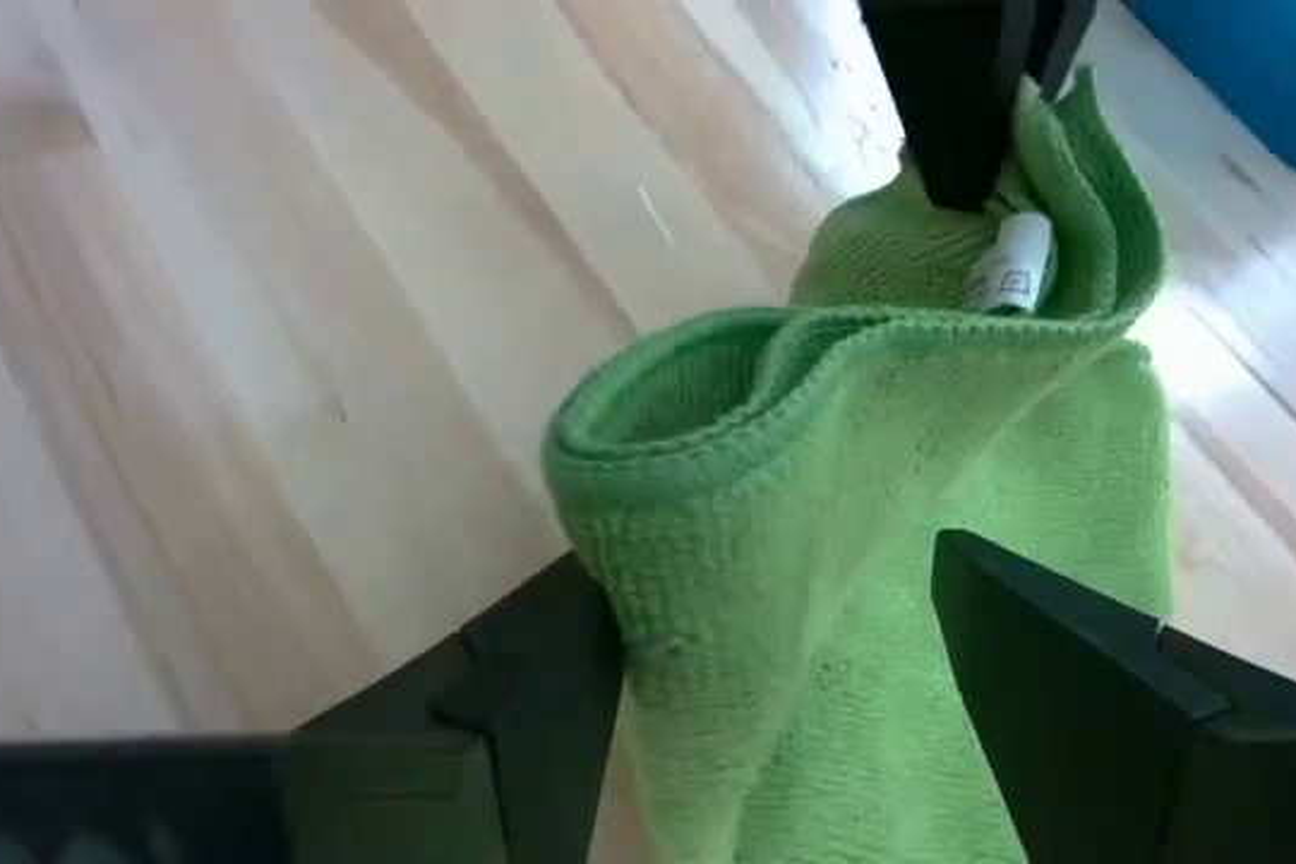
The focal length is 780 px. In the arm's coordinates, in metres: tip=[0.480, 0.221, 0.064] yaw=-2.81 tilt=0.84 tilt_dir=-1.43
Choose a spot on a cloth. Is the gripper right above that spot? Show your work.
Cloth: pixel (805, 433)
Where the gripper would land: (803, 558)
Error right in the image ≈ -0.006 m
Error up in the image ≈ 0.007 m
Image right, in the arm's axes = (cos(yaw), sin(yaw)) = (cos(-2.81), sin(-2.81)) = (-0.946, -0.326)
Image up, in the arm's axes = (-sin(yaw), cos(yaw)) = (0.326, -0.946)
Move = error right × image right + error up × image up = -0.006 × (-0.946, -0.326) + 0.007 × (0.326, -0.946) = (0.008, -0.005) m
New position = tip + move = (0.480, 0.221) + (0.008, -0.005) = (0.488, 0.216) m
Distance to move = √(0.008² + (-0.005)²) = 0.009 m
Lined up (within 0.02 m)? 0.009 < 0.02, so yes
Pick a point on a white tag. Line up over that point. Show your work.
White tag: pixel (1006, 274)
Where the gripper would land: (803, 558)
Error right in the image ≈ 0.032 m
Error up in the image ≈ 0.045 m
Image right, in the arm's axes = (cos(yaw), sin(yaw)) = (cos(-2.81), sin(-2.81)) = (-0.946, -0.326)
Image up, in the arm's axes = (-sin(yaw), cos(yaw)) = (0.326, -0.946)
Move = error right × image right + error up × image up = 0.032 × (-0.946, -0.326) + 0.045 × (0.326, -0.946) = (-0.016, -0.053) m
New position = tip + move = (0.480, 0.221) + (-0.016, -0.053) = (0.464, 0.168) m
Distance to move = √((-0.016)² + (-0.053)²) = 0.055 m
Lined up before the move (within 0.02 m)? 0.055 ≥ 0.02, so no
